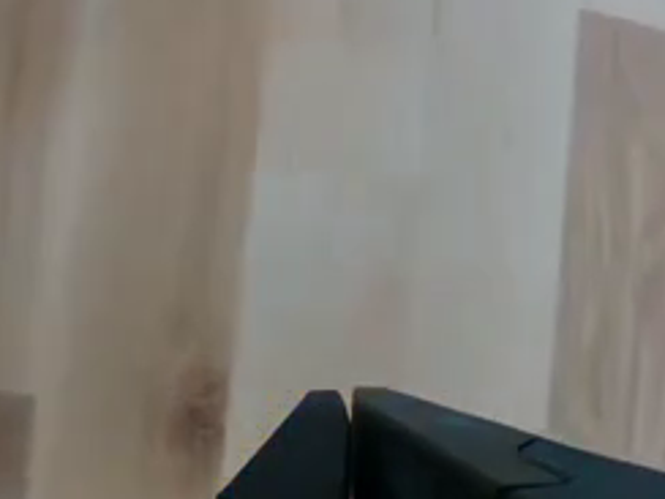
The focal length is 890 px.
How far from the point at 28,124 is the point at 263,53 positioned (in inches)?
2.28

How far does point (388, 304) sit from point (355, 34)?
6.7cm

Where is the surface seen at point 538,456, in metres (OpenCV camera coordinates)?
(0.017, 0.018, 0.076)

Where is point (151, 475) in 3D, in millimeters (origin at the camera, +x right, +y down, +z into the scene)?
(-41, 51, 193)

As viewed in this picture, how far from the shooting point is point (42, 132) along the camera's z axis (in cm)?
19.1

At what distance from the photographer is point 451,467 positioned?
0.075m

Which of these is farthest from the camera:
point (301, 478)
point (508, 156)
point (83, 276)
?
point (508, 156)

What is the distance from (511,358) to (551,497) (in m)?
0.168

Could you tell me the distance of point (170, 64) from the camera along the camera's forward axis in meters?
0.203

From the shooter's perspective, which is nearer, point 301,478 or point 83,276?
point 301,478

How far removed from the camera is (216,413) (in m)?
0.200

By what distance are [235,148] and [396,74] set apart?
47 mm

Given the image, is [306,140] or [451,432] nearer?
[451,432]

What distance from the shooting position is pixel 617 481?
0.068 metres

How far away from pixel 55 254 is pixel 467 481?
0.140 metres

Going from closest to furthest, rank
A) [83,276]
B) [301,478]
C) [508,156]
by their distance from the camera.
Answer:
[301,478] < [83,276] < [508,156]

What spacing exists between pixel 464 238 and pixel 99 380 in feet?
0.320

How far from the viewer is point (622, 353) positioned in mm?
243

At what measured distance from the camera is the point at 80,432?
188mm

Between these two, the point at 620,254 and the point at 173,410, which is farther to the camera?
the point at 620,254

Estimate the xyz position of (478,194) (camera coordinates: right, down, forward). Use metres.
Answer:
(0.037, -0.014, 0.231)

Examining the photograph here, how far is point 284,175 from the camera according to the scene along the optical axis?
21.1cm

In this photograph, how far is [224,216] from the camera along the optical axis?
0.205m
